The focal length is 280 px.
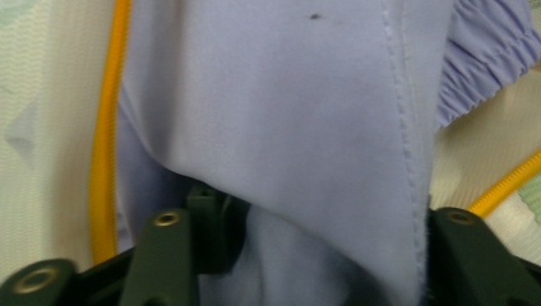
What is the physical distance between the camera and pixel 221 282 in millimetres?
84

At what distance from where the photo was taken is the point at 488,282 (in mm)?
52

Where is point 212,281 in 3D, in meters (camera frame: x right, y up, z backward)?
(-0.018, -0.039, -0.084)

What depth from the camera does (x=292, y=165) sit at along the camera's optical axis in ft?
0.226

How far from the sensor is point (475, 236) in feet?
0.209

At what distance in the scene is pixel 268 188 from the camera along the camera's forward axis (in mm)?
72

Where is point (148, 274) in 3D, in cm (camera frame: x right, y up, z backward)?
(-2.5, -2.5, -5.6)

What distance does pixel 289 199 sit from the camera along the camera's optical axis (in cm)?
7.1

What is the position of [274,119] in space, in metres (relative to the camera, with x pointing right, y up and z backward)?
(0.001, 0.008, -0.069)

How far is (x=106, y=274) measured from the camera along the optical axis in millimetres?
66

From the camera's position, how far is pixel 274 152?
0.228ft

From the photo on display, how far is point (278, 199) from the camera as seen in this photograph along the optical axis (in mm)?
72
